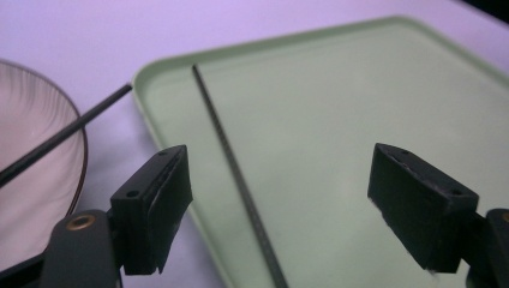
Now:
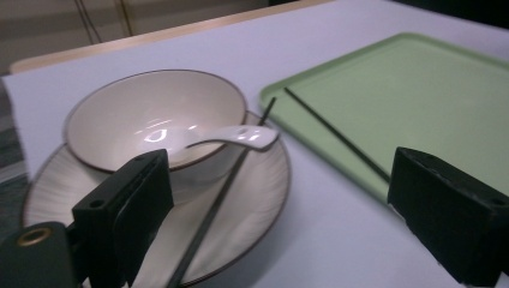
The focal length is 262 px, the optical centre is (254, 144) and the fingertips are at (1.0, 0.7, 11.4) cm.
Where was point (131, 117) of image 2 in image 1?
out of view
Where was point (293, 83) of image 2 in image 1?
[209, 61]
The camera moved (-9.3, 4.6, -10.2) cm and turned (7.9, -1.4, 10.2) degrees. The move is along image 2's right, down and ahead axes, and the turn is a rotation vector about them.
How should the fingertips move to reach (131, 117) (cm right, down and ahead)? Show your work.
Match in image 1: out of view, so can't triangulate
Depth by eye: about 20.9 cm
Right of the camera = (x - centre x) * depth / focal length = (131 - 254) * 20.9 / 262 = -9.8 cm
Down from the camera = (y - centre y) * depth / focal length = (117 - 144) * 20.9 / 262 = -2.2 cm
Offset = (right, down, depth) - fingertips = (-9.8, -2.2, 20.9) - (1.0, 0.7, 11.4) = (-10.8, -2.9, 9.5) cm
Between the fingers? no
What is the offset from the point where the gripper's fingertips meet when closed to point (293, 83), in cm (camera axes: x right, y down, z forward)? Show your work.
Match in image 1: (209, 61)
Lens distortion: small
Corrected for the turn = (209, 61) rotated by (-7.9, 1.4, -10.2) degrees = (206, 108)
Parallax in x = 206 - 293 = -87 px
Pixels from centre = 206 - 254 = -48 px
Depth = (focal length * move right - pixels from centre * move ahead) / parallax = (262 * (-9.3) - (-48) * (-10.2)) / (-87) = (-2436.6 - 489.6) / (-87) = -2926.2 / (-87) = 33.6 cm
Right of the camera = (x - centre x) * depth / focal length = (293 - 254) * 33.6 / 262 = 5.0 cm
Down from the camera = (y - centre y) * depth / focal length = (83 - 144) * 33.6 / 262 = -7.8 cm
Offset = (right, down, depth) - fingertips = (5.0, -7.8, 33.6) - (1.0, 0.7, 11.4) = (4.0, -8.5, 22.2) cm
Between the fingers? no
